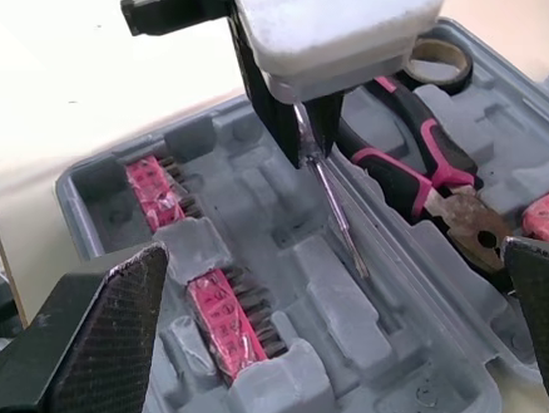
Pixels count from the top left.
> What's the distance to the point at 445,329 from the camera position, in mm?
Roughly 189 mm.
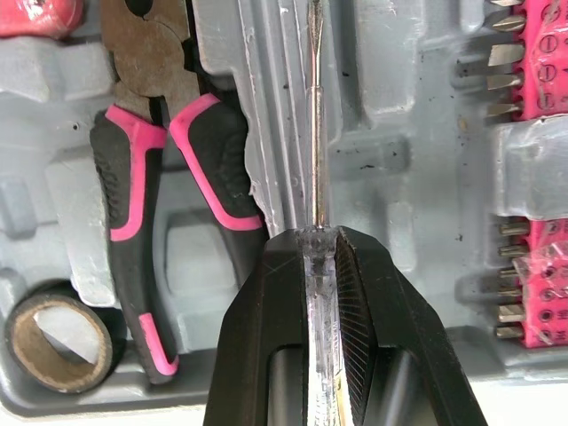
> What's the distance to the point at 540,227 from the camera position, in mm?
Roughly 109 mm.
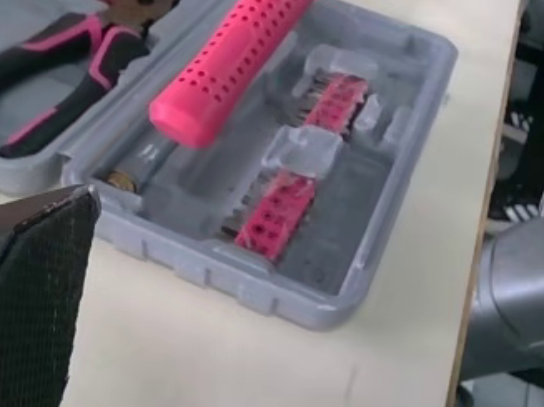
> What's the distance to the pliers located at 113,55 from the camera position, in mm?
Roughly 297 mm.
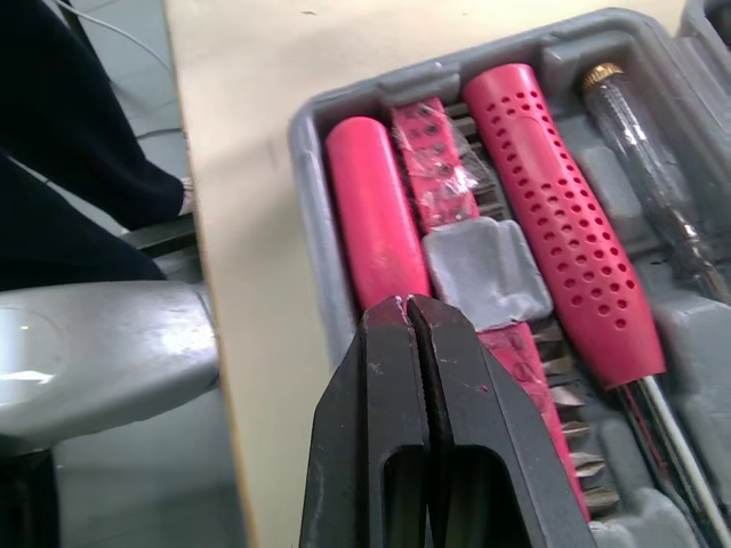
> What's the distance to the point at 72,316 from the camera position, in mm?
Roughly 260 mm.
